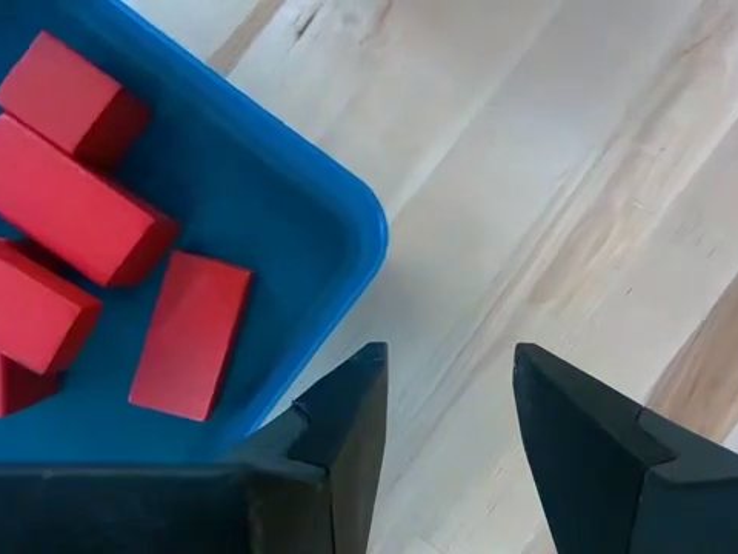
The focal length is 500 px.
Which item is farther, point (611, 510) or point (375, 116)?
point (375, 116)

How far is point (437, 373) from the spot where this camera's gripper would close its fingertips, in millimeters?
100

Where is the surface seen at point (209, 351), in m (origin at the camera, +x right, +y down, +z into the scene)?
(-0.059, 0.028, 0.191)

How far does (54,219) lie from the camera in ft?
0.566

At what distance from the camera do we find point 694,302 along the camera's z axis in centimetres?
20.3

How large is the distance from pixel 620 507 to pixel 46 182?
7.35 inches

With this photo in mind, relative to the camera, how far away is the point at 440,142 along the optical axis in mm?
202

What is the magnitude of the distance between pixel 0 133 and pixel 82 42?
0.054 m

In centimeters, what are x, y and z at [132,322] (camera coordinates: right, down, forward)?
(-9.3, 1.8, 20.6)

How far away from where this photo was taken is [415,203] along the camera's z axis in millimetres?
203

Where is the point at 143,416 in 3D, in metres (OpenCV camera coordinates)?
(-0.090, 0.056, 0.208)

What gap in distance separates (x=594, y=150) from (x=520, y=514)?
15.9cm

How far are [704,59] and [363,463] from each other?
22.4cm

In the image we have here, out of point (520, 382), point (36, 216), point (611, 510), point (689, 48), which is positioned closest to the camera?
point (611, 510)

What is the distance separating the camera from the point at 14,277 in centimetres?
15.8

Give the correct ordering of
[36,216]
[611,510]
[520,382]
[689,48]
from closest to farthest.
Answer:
[611,510]
[520,382]
[36,216]
[689,48]

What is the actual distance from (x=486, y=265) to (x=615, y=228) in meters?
0.058

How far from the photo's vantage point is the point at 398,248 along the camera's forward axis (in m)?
0.204

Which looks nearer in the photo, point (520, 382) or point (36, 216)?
point (520, 382)

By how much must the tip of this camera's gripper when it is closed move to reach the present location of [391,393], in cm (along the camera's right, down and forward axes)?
(-1.0, 2.8, 9.8)

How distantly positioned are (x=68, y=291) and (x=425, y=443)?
0.141 metres

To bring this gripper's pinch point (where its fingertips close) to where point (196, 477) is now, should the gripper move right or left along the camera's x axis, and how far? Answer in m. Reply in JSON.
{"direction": "left", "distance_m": 0.032}

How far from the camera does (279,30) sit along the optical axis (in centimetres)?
20.1

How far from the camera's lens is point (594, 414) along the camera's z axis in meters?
0.070

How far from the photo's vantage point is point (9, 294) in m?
0.159

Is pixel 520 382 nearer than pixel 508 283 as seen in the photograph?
Yes

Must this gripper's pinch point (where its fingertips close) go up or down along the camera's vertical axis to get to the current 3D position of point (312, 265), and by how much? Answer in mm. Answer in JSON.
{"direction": "up", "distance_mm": 25}
